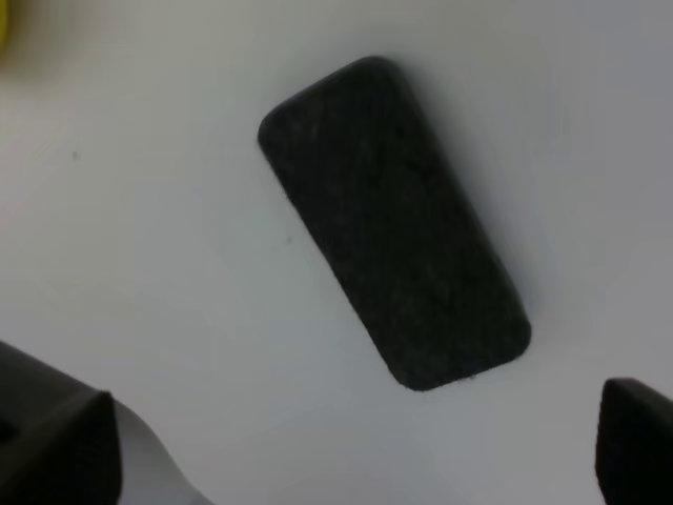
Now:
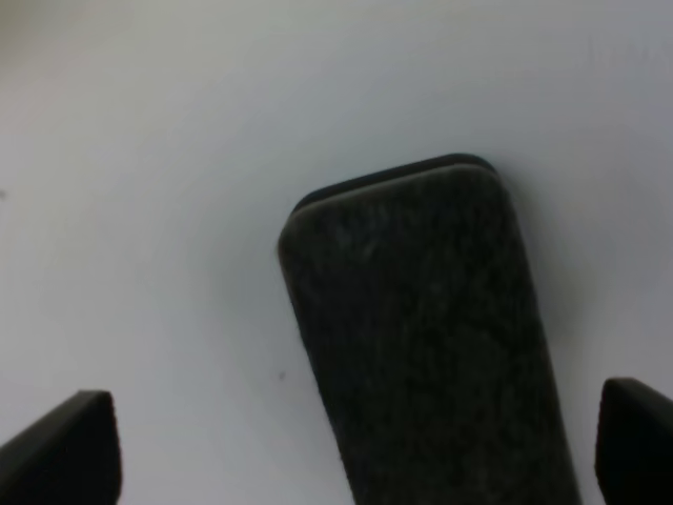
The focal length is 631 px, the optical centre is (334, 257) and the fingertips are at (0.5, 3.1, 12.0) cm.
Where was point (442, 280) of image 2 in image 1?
[366, 139]
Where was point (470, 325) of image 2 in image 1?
[392, 165]
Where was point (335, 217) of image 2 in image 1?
[288, 112]
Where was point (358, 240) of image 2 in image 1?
[305, 125]
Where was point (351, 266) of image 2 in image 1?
[306, 143]
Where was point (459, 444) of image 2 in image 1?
[408, 250]
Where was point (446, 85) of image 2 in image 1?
out of view
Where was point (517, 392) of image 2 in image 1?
[435, 204]
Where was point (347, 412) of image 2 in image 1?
[331, 243]
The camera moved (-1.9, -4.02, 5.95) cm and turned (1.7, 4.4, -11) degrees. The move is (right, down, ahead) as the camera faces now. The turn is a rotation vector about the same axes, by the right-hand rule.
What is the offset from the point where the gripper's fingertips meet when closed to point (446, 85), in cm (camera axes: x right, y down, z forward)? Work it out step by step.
Match in image 1: out of view, so can't triangulate
Depth by eye ≈ 13.8 cm
Right of the camera = (x − centre x) × depth ÷ focal length = (446 − 334) × 13.8 ÷ 631 = 2.4 cm
Down from the camera = (y − centre y) × depth ÷ focal length = (85 − 257) × 13.8 ÷ 631 = -3.8 cm
Offset = (right, down, depth) − fingertips = (2.4, -3.8, 13.8) − (0.5, 3.1, 12.0) = (1.9, -6.9, 1.8) cm
Would closing now pinch that exact spot? no
